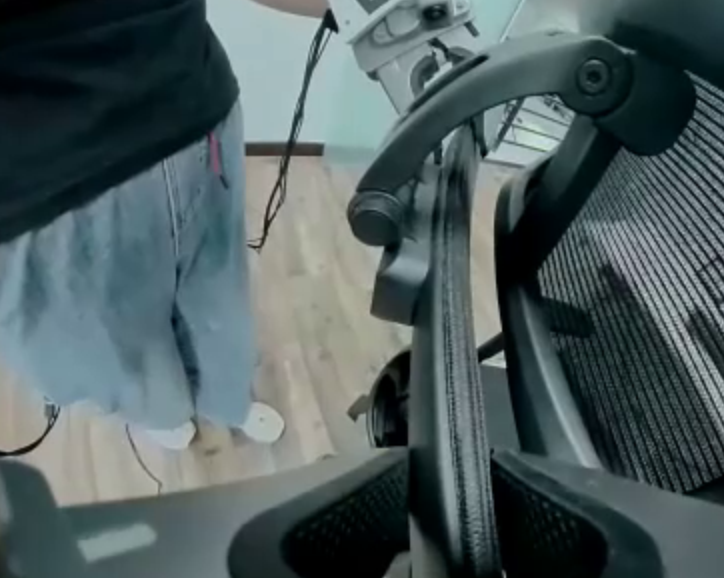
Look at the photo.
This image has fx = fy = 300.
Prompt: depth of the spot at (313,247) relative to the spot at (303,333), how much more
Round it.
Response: 0.27 m

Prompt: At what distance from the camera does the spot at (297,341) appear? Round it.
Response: 1.17 m

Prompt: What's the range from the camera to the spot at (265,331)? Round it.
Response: 1.18 m

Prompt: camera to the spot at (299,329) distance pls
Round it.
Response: 1.20 m

